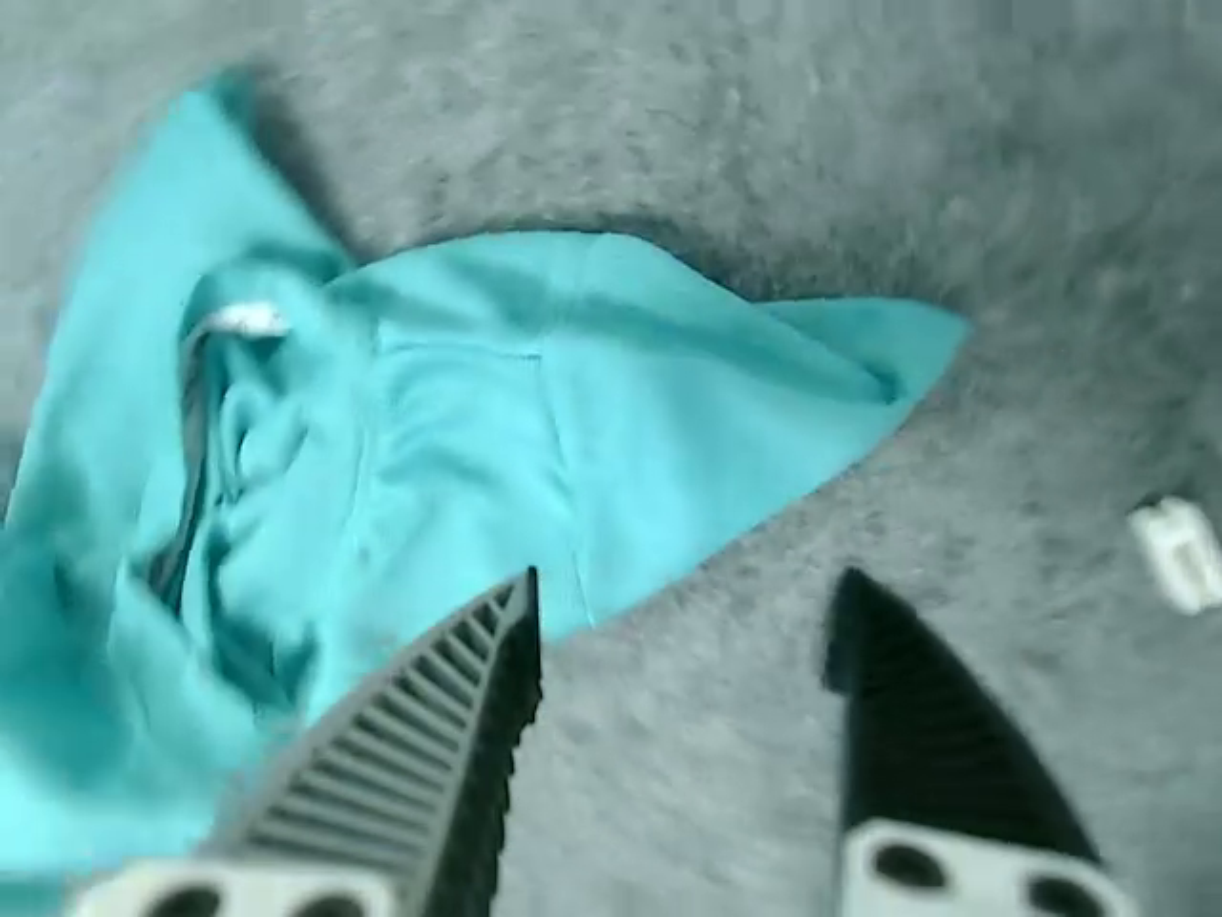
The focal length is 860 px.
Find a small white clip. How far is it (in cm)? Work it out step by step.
Pixel: (1173, 530)
Edges: (1159, 501), (1209, 606)
Size in the image = √((1209 − 1159)² + (606 − 501)²) = 116 px
Physical size ≈ 2.3 cm
Depth = focal length × physical size / size in the image = 860 × 2.3 / 116 = 17.1 cm
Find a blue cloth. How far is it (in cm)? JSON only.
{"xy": [294, 449], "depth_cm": 22.4}
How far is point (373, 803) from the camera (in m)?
0.085
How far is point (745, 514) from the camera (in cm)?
18.5
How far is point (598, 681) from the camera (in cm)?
20.8
